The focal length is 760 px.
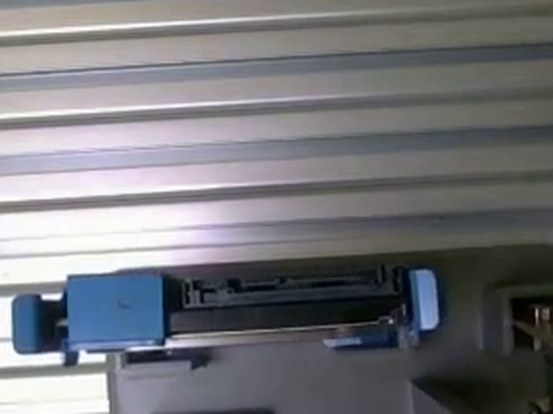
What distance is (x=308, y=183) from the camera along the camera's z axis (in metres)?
0.37

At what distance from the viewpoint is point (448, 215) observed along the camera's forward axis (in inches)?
14.21

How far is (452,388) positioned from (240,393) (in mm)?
99

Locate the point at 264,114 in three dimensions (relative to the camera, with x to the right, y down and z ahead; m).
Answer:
(-0.006, -0.043, 0.371)

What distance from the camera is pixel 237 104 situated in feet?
1.22

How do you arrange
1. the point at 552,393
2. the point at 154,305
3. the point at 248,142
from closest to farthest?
the point at 154,305, the point at 552,393, the point at 248,142

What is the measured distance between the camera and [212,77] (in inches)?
14.75

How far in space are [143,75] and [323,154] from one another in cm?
9.4

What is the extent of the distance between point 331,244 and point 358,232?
14 mm

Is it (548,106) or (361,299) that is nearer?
(361,299)

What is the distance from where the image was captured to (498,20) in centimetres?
37.1

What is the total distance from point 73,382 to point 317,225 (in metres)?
0.14

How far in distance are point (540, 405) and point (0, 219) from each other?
263 millimetres

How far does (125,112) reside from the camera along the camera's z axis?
375 millimetres

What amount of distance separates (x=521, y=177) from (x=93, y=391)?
0.23 meters

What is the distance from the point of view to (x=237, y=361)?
34.8 cm

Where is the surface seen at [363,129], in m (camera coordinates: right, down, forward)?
(0.042, -0.036, 0.368)

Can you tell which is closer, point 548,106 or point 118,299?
point 118,299

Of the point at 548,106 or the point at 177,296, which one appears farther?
the point at 548,106

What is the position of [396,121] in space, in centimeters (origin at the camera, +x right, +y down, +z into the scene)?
(5.7, -4.0, 36.8)

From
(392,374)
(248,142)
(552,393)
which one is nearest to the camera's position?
(552,393)

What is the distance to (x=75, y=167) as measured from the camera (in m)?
0.37

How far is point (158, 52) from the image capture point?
1.238 feet
